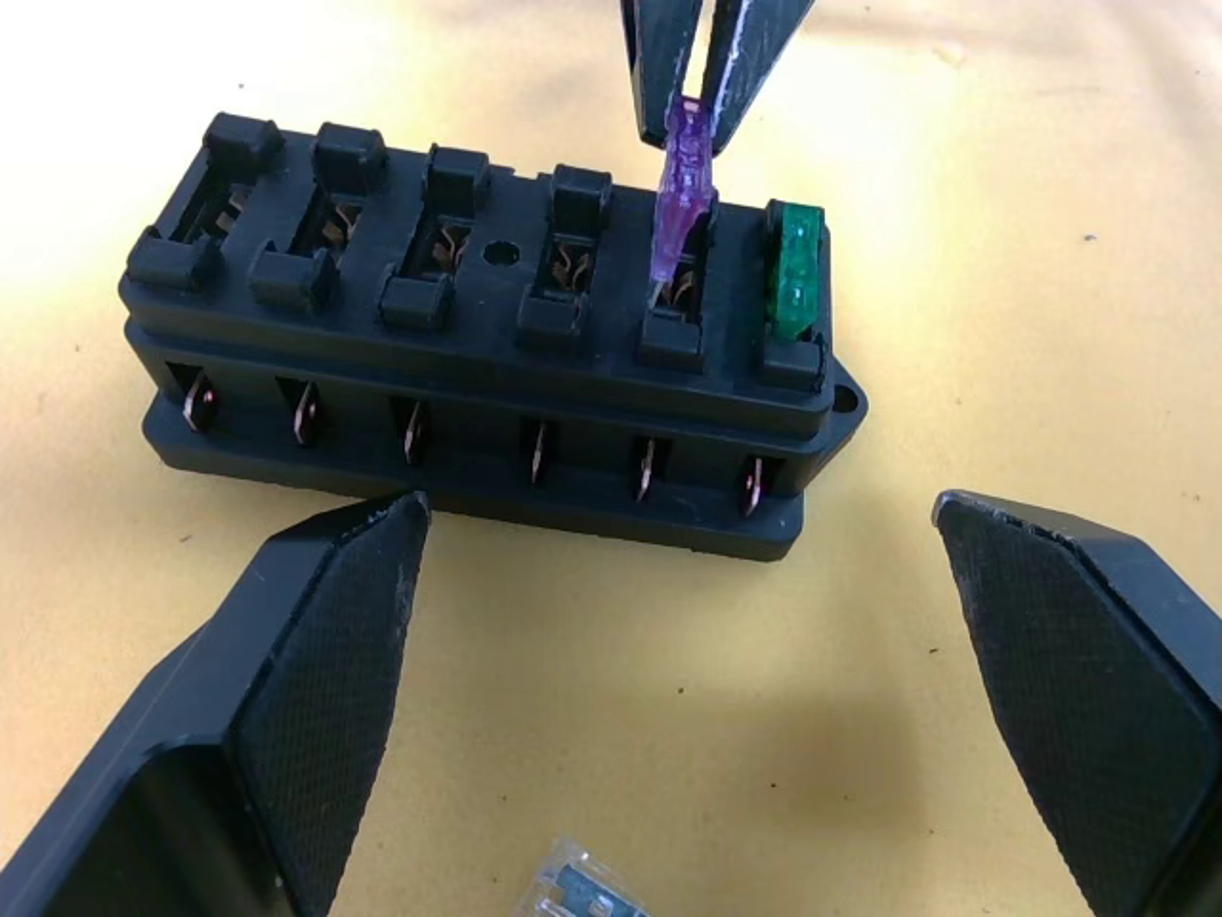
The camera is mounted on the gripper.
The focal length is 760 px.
Work out how far the green fuse near (795, 276) is from the camera's viewpoint.
Answer: By my estimate, the green fuse near (795, 276) is 0.096 m from the camera.
Okay, and how long is the small black rectangular fuse box near (367, 319)?
Answer: The span of the small black rectangular fuse box near (367, 319) along its longest direction is 0.100 m.
Could you tell me the width of the small black rectangular fuse box near (367, 319)?
Answer: The small black rectangular fuse box near (367, 319) is roughly 0.049 m across.
